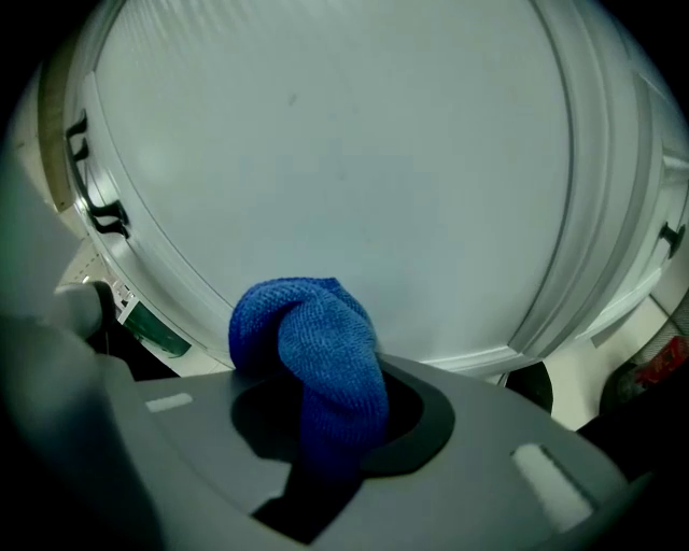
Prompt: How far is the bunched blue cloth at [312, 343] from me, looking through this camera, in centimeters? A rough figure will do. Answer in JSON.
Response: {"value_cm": 7}

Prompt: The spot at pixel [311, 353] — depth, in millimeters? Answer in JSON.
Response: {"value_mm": 70}

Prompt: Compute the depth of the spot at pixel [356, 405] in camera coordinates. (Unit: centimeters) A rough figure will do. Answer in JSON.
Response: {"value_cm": 6}

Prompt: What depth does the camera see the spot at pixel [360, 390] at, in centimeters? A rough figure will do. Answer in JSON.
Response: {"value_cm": 6}

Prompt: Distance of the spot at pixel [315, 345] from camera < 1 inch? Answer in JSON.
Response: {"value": false}

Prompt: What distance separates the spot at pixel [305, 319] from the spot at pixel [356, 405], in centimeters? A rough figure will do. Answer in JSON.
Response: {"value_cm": 5}

